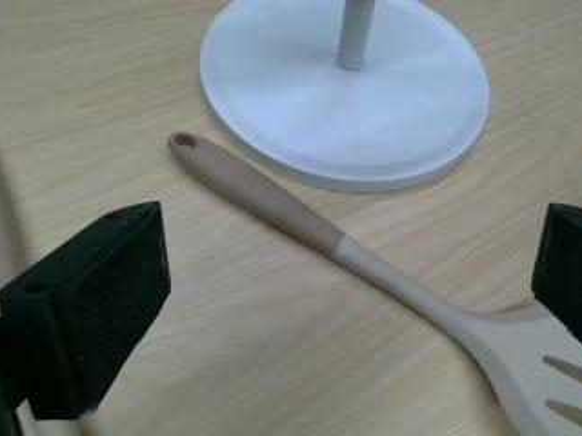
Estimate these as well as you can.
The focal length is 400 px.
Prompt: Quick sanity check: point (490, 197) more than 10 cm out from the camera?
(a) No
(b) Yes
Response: b

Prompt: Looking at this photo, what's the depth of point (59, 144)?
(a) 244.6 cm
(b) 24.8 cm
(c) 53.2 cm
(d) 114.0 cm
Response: b

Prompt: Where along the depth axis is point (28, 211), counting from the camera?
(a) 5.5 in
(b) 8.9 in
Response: b

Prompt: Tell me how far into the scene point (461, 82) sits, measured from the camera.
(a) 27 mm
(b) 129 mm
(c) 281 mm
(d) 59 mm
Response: c

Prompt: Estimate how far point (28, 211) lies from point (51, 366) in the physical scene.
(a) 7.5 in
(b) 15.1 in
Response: a

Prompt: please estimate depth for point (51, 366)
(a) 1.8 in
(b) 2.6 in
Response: b

